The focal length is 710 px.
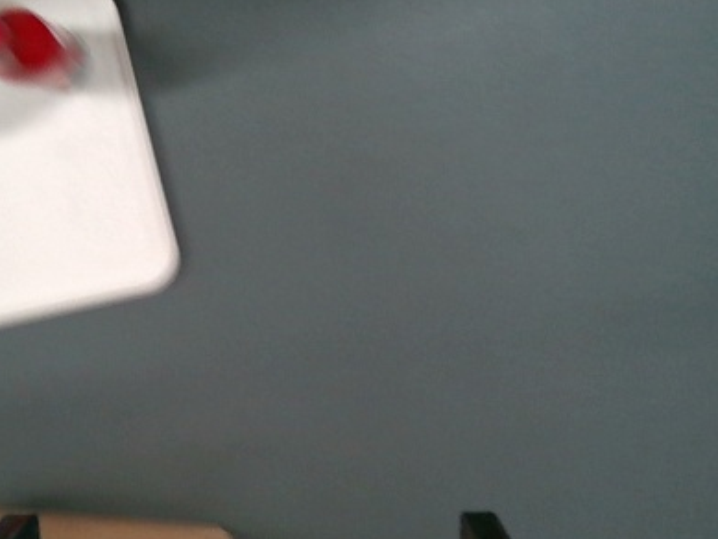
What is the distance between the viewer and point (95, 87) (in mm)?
573

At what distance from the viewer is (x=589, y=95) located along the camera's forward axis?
64.3cm

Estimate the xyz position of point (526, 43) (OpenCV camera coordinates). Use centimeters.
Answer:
(14.2, -19.3, 62.6)

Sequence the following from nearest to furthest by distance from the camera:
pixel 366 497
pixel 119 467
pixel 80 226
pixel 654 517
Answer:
pixel 80 226, pixel 119 467, pixel 366 497, pixel 654 517

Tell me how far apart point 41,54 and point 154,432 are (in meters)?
0.349

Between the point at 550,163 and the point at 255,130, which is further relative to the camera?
the point at 550,163

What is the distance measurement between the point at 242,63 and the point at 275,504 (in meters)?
0.402

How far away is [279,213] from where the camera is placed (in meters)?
0.619

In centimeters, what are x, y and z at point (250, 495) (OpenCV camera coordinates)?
(-10.3, 21.3, 65.9)

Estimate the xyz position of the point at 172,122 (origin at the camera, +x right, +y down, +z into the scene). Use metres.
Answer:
(-0.158, -0.124, 0.591)

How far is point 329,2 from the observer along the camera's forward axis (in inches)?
23.42

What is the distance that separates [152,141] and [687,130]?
18.54 inches

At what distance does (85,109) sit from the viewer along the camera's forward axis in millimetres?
575

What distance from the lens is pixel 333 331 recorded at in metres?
0.644

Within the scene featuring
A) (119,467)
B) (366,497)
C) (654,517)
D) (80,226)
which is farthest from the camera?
(654,517)

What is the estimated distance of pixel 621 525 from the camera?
722mm

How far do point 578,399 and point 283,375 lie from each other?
0.920ft

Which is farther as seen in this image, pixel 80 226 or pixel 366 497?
pixel 366 497

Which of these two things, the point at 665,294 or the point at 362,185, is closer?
the point at 362,185

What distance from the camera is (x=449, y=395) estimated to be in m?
0.672

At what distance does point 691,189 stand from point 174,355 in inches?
19.26

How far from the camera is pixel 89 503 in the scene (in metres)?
0.636

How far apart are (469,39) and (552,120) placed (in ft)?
0.335
